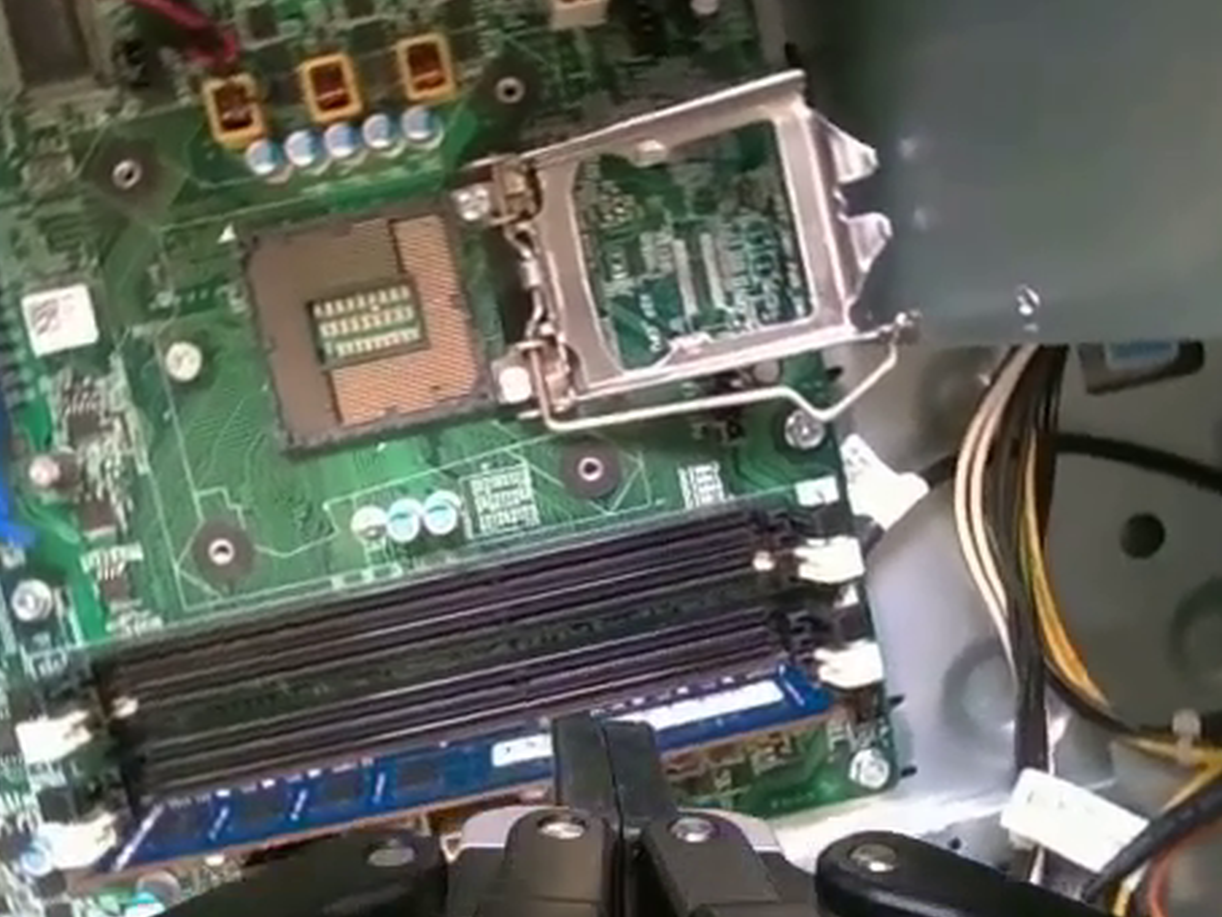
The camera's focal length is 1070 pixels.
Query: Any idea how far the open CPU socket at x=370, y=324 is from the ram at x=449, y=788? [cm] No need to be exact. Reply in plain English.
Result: Looks like 9 cm.
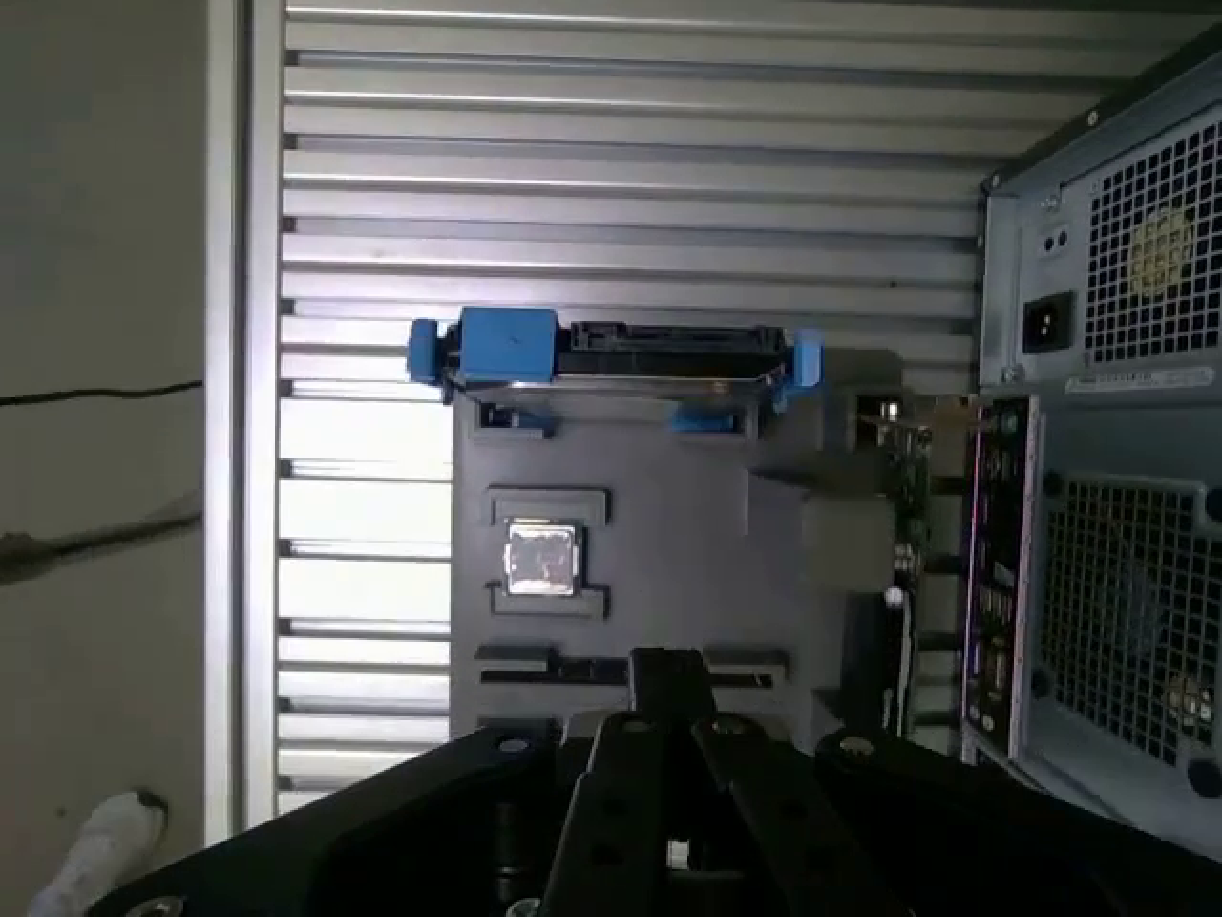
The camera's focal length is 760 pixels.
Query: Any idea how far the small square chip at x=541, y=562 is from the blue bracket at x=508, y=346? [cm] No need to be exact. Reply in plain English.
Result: Looks like 16 cm.
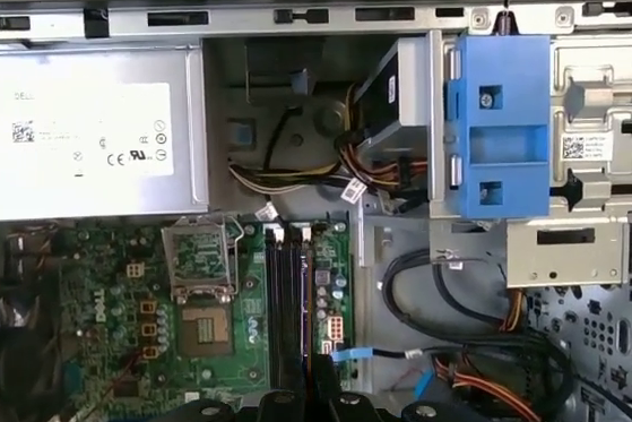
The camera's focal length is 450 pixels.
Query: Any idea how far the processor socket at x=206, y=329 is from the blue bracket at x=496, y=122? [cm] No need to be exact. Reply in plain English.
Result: Looks like 25 cm.
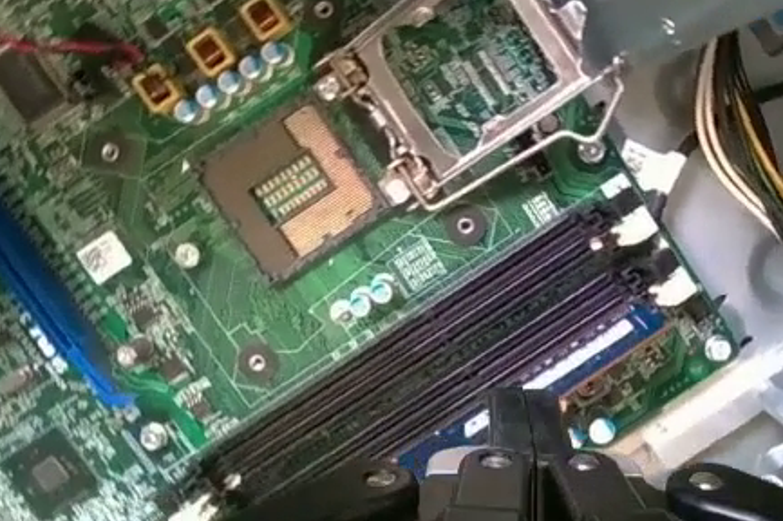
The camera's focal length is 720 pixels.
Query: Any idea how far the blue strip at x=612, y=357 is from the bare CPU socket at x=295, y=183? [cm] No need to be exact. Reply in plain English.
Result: Looks like 10 cm.
